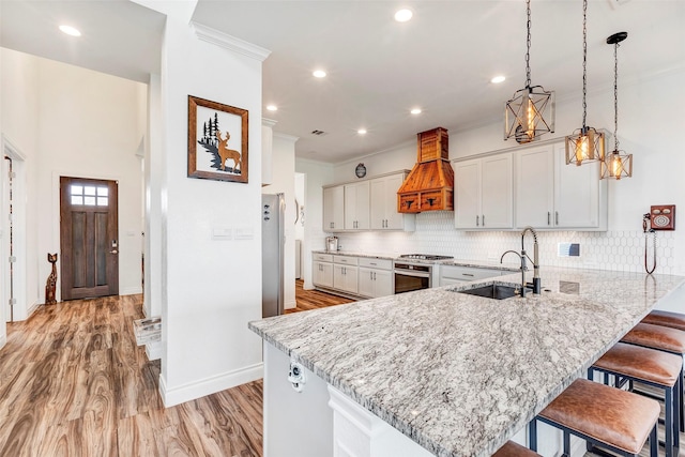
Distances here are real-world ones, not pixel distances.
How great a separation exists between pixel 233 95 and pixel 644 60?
3.63 m

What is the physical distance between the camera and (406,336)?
1.20 m

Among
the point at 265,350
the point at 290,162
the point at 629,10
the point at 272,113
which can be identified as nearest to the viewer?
the point at 265,350

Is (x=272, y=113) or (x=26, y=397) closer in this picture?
(x=26, y=397)

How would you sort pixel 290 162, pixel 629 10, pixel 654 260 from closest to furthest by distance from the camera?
pixel 629 10 → pixel 654 260 → pixel 290 162

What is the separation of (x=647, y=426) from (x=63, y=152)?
293 inches

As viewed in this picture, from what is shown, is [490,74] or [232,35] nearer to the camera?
[232,35]

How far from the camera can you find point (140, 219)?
20.1 ft

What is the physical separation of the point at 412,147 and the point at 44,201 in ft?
20.1

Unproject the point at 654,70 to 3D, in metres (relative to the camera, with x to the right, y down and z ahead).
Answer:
(2.95, -1.50, 3.00)

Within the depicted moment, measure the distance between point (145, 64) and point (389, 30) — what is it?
2222 mm

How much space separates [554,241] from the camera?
3.75 m

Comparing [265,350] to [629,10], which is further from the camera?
[629,10]

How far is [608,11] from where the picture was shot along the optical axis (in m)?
2.21

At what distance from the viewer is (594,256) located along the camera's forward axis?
344 cm

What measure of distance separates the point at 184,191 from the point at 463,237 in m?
3.78

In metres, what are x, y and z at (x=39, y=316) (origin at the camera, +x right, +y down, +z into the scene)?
(-4.33, 1.25, 4.52)

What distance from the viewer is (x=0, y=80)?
11.2ft

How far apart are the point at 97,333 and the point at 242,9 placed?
155 inches

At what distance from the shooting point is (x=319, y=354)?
3.41 feet

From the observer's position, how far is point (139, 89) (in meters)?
5.53

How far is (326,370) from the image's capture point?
92cm

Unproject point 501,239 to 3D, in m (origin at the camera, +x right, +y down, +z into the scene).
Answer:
(2.13, 0.14, 4.25)
